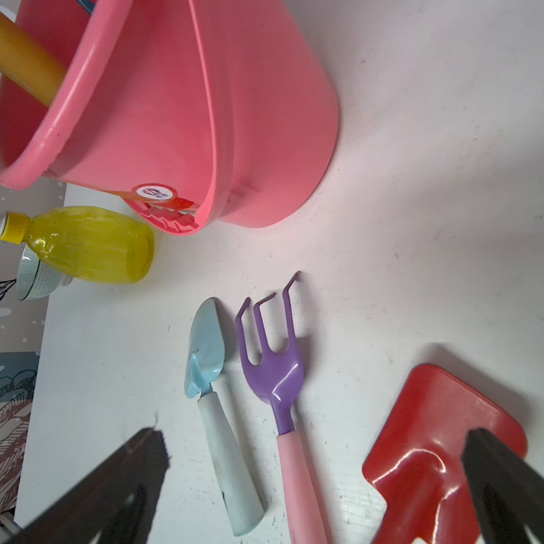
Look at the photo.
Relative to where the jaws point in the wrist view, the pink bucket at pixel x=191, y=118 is 82 millimeters up.
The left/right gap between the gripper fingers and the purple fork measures 32 millimeters left.
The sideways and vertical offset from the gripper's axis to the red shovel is 58 millimeters right and 98 millimeters down.
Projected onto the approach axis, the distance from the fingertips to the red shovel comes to 55 millimeters.
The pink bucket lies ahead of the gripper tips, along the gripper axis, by 110 millimeters.
